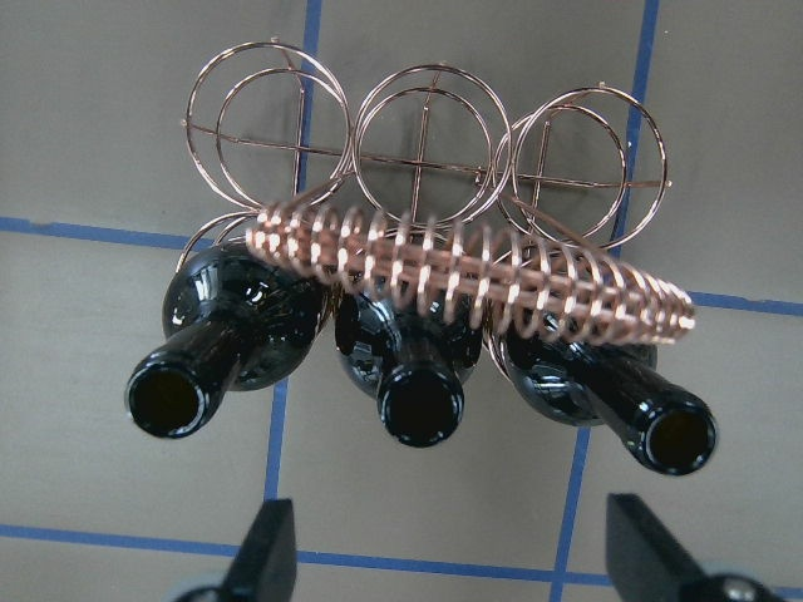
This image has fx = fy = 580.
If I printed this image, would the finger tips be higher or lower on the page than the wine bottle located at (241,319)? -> lower
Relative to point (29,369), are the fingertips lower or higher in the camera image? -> lower
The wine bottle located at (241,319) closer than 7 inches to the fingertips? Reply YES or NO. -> YES
